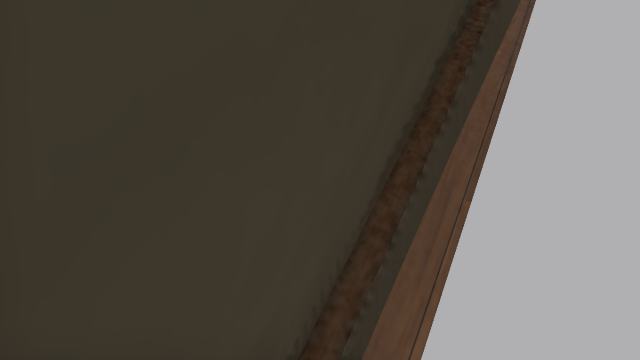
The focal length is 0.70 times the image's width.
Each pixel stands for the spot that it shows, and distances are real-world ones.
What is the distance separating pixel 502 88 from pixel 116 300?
6.808ft

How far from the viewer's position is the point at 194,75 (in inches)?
7.26

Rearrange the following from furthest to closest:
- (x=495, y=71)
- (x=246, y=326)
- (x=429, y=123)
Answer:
(x=495, y=71)
(x=429, y=123)
(x=246, y=326)

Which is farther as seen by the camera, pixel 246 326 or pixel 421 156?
pixel 421 156

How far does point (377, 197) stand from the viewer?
1.519 meters

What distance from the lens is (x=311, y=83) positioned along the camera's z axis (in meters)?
0.334

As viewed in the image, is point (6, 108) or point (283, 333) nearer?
point (6, 108)

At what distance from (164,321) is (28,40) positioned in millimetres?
190

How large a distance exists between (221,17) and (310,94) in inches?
6.33

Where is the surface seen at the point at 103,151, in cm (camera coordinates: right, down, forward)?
(-7.3, -1.0, 15.2)

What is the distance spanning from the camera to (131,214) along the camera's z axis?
0.183m

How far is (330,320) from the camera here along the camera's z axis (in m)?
1.270

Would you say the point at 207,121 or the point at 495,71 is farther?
the point at 495,71

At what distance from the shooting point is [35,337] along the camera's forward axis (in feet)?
0.519

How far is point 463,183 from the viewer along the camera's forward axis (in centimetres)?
163.7

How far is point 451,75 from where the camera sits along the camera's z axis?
6.659ft

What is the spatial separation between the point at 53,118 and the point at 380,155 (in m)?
0.931

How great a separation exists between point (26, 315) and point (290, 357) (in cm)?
92.0

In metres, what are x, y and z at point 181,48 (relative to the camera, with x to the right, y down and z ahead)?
(-0.052, -0.049, 0.169)

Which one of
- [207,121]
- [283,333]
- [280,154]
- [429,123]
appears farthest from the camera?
[429,123]

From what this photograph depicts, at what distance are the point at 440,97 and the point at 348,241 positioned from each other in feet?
3.332

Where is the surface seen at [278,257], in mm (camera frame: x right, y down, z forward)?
(-43, 81, 471)

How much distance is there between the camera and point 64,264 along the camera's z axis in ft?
0.514
